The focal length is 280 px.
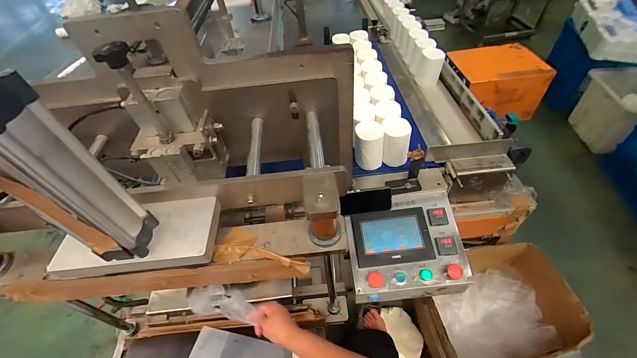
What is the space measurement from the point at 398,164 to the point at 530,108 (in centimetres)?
67.2

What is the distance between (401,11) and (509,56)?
61.1cm

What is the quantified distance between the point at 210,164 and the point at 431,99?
35.03 inches

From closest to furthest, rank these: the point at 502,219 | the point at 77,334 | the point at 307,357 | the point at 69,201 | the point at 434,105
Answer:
1. the point at 69,201
2. the point at 307,357
3. the point at 502,219
4. the point at 434,105
5. the point at 77,334

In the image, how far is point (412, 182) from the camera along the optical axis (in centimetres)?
84.1

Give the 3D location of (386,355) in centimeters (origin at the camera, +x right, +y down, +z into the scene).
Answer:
(26.2, 68.2, 108.4)

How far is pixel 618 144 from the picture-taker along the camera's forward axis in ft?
5.625

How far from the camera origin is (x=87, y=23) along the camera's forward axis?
44.7 centimetres

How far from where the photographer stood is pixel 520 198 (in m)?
0.929

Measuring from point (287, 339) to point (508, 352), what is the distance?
3.623ft

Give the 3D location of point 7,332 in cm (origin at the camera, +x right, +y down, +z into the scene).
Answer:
(-168.3, 83.0, 152.0)

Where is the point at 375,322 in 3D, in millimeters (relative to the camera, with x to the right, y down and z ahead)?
(235, 590, 1156)

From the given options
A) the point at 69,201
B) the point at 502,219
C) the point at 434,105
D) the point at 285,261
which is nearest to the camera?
the point at 69,201

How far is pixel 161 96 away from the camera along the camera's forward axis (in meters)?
0.502

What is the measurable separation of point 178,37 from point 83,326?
5.626ft

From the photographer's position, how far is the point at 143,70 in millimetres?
525

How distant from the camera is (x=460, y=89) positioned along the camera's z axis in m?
1.043

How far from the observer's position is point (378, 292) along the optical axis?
0.725 m

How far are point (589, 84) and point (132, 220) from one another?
275.5cm

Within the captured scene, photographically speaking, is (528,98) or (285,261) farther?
(528,98)

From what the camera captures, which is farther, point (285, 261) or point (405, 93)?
point (405, 93)

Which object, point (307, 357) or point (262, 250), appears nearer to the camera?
point (262, 250)

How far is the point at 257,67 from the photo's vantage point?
0.554 meters
